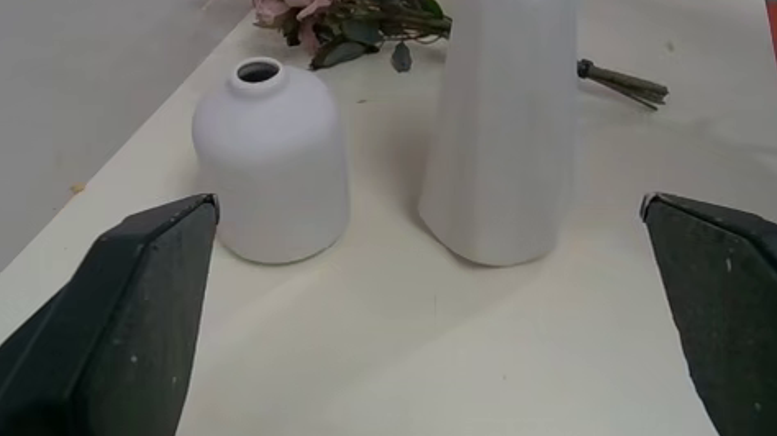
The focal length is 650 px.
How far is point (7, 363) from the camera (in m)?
0.061
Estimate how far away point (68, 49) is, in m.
0.477
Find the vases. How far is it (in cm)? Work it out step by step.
Position in the image: (502, 105)
Opposite edges: (440, 93), (574, 117)
Span in pixels = sqrt((574 - 440)**2 + (117 - 93)**2) = 136 px
Actual span ~ 5.8 cm
Depth = focal length * actual span / span in pixels = 650 * 5.8 / 136 = 27.7 cm
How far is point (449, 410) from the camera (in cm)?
26.1
